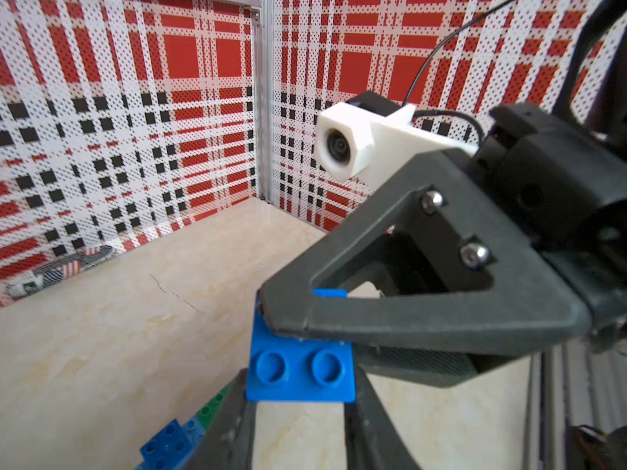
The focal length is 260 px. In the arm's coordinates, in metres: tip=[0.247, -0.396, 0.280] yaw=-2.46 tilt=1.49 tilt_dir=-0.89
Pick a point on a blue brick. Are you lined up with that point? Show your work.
Blue brick: pixel (300, 374)
Going straight down, the gripper lands at: (298, 381)
Error right in the image ~ 0.000 m
Error up in the image ~ -0.008 m, after correcting for the viewing angle (in raw pixels, the point is above the landing spot)
Image right, in the arm's axes = (cos(yaw), sin(yaw)) = (cos(-2.46), sin(-2.46)) = (-0.777, -0.630)
Image up, in the arm's axes = (-sin(yaw), cos(yaw)) = (0.630, -0.777)
Move = error right * image right + error up * image up = 0.000 * (-0.777, -0.630) + (-0.008) * (0.630, -0.777) = (-0.005, 0.006) m
New position = tip + move = (0.247, -0.396) + (-0.005, 0.006) = (0.242, -0.390) m
Distance to move = sqrt((-0.005)**2 + 0.006**2) = 0.008 m
Lined up (within 0.02 m)? 0.008 < 0.02, so yes
